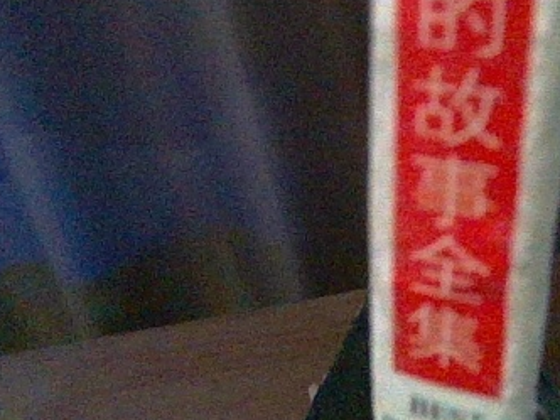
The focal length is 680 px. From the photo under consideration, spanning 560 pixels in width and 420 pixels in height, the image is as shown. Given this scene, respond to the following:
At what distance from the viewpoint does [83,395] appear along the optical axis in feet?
1.051

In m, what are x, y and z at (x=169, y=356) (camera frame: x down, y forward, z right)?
(0.069, 0.332, -0.051)

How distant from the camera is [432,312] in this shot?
61 mm

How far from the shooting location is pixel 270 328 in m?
0.333

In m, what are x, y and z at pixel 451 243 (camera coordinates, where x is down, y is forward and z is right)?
(0.003, 0.059, 0.015)

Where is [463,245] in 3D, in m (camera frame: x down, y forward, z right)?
(0.003, 0.058, 0.016)

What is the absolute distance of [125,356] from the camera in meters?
0.345

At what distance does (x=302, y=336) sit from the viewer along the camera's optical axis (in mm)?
316

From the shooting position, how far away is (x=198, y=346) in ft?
1.094

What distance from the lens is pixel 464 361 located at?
0.061 metres

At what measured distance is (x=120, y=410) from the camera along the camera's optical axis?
303 millimetres

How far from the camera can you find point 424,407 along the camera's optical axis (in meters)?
0.063
